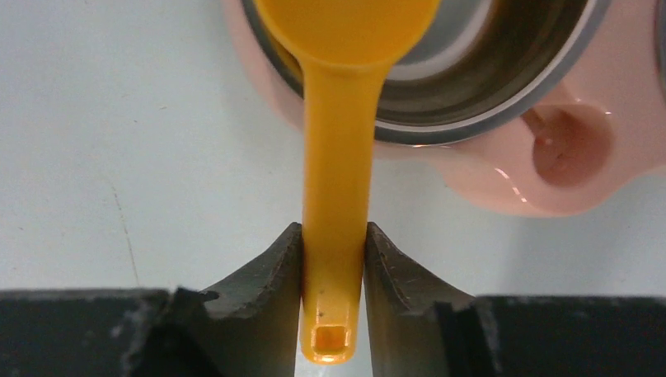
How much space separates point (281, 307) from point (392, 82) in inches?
4.51

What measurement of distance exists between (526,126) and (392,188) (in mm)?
76

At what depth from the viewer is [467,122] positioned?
135mm

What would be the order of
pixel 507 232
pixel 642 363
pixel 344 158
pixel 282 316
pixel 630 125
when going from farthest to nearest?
pixel 507 232 > pixel 630 125 > pixel 344 158 > pixel 282 316 > pixel 642 363

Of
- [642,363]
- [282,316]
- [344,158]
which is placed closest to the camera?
[642,363]

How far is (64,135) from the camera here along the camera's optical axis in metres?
0.176

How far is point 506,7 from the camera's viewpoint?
146 millimetres

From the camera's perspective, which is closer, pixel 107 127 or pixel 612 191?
pixel 612 191

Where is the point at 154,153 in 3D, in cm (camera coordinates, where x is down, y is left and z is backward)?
(-1.8, 9.2, -18.2)

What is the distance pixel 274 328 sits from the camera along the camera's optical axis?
0.246ft

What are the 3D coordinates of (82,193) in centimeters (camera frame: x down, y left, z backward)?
(0.3, 13.1, -18.5)

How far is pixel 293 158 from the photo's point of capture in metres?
0.188

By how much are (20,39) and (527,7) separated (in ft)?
0.734

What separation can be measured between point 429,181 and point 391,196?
2.3 cm

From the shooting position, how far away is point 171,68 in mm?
172

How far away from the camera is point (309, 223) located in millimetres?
120

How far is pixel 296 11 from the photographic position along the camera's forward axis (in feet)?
0.327

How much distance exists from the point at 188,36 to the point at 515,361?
18.5 cm

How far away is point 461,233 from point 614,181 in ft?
0.262

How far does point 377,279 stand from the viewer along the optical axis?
0.093 meters

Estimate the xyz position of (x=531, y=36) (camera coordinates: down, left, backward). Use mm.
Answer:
(-59, -77, -136)

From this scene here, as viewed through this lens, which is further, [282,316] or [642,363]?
[282,316]
